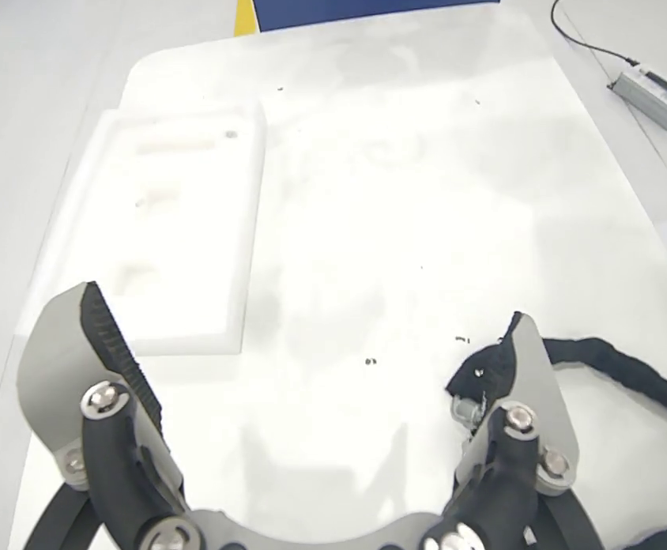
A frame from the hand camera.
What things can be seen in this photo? A two-jawed gripper, a white table, a white slab with shallow recesses, a black cord-like strip, a grey box-shaped device with a thin cable, and a blue and yellow object at the top.
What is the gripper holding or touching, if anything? Nothing is clearly held between the jaws.
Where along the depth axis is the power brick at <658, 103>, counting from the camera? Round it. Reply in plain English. Around 122 centimetres.
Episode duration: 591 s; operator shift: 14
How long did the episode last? The episode lasted 591 s.
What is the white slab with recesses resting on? It is resting on the white table, on the left side.
